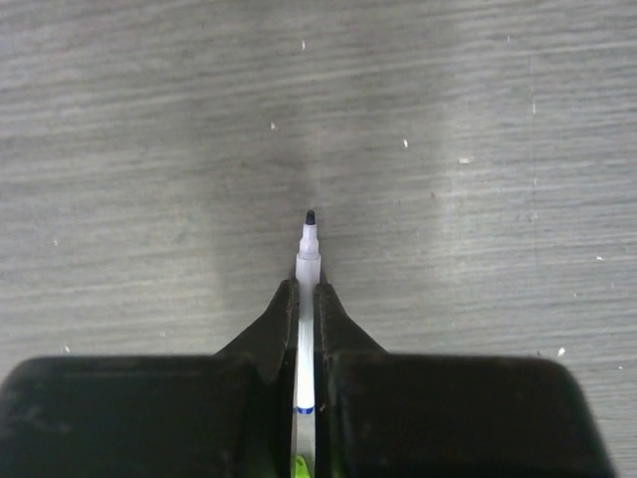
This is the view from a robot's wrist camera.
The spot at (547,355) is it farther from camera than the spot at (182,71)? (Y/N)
Y
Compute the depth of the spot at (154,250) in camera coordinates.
~15.1 centimetres
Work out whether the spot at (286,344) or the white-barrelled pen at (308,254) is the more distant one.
the white-barrelled pen at (308,254)
